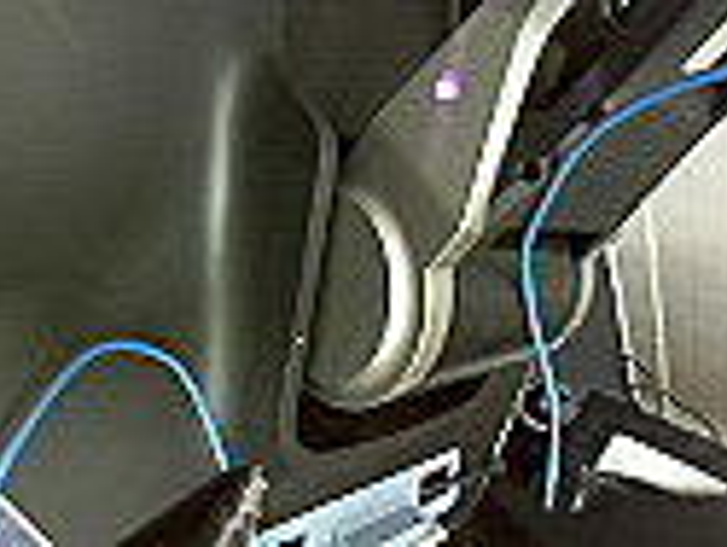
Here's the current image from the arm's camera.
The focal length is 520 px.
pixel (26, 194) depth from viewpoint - 192 millimeters
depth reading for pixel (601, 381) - 1719 millimeters
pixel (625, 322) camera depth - 1684 millimeters
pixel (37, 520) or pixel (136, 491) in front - pixel (37, 520)
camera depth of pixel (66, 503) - 219 millimeters
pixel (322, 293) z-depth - 263 millimeters
